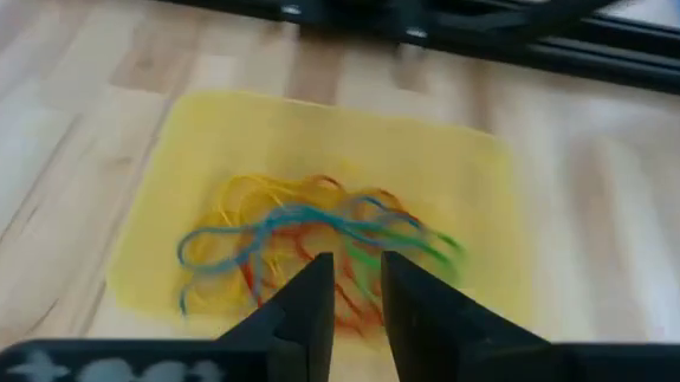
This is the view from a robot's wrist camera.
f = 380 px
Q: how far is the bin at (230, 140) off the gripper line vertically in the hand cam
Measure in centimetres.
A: For the arm to point straight at the bin at (230, 140), its up/down shift in the gripper's own frame is 0.8 cm up.
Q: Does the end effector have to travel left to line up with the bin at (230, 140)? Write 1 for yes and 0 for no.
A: 1
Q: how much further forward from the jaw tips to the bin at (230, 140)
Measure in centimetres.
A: The gripper's remaining advance to be level with the bin at (230, 140) is 15.2 cm.
